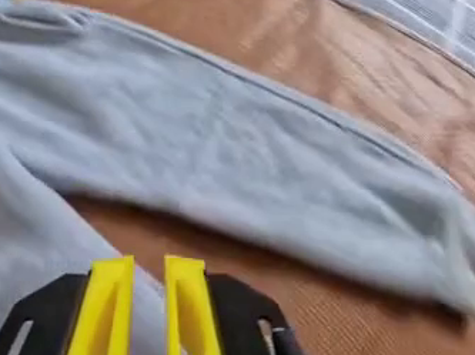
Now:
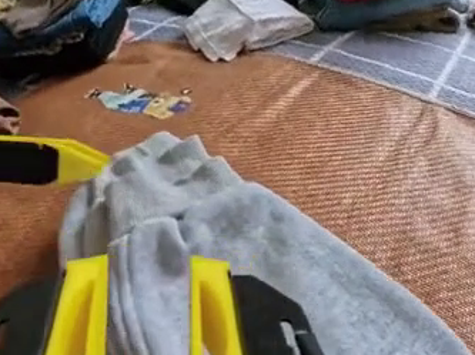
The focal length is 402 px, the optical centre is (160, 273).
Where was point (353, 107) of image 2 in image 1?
out of view
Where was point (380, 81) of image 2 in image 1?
out of view
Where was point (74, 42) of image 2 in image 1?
out of view
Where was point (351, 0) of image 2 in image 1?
out of view
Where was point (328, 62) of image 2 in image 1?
out of view
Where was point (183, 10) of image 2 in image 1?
out of view
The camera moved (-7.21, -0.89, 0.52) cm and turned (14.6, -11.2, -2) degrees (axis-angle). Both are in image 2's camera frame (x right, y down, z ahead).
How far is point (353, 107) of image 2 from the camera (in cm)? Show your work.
Match in image 1: out of view, so can't triangulate
Estimated depth ≈ 47.0 cm
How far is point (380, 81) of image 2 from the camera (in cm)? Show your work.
Match in image 1: out of view, so can't triangulate
Estimated depth ≈ 49.9 cm
